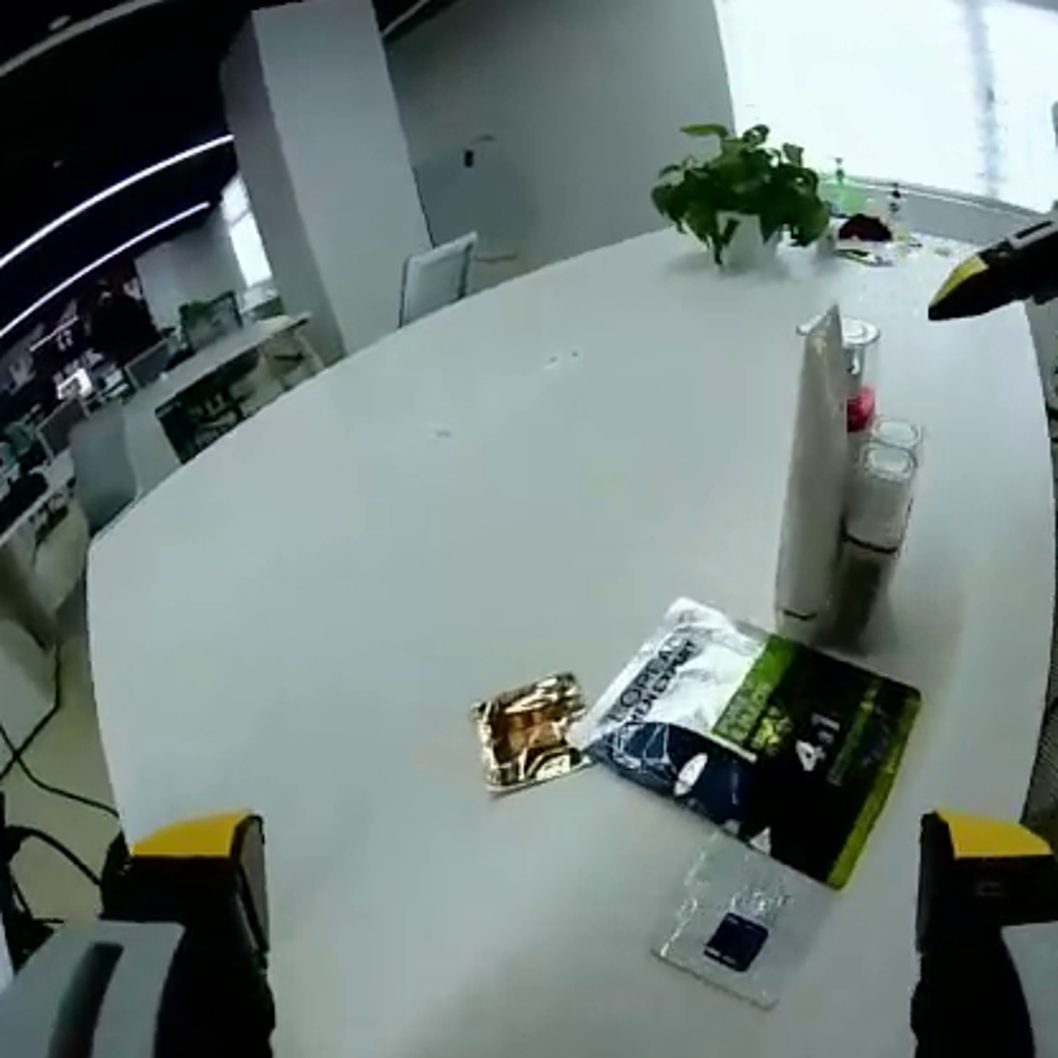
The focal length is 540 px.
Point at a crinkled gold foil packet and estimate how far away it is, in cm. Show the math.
Pixel: (522, 726)
Edge pixels: (482, 747), (573, 721)
Size in pixels = sqrt((573 - 482)^2 + (747 - 721)^2) = 95 px
Physical size ≈ 5.2 cm
Distance from the camera = focal length * physical size / size in pixels = 540 * 5.2 / 95 = 29.6 cm
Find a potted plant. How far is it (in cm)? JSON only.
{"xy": [748, 197], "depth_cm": 80.8}
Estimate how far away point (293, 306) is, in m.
2.395
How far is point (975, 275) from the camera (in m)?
0.190
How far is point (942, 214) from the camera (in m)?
1.519
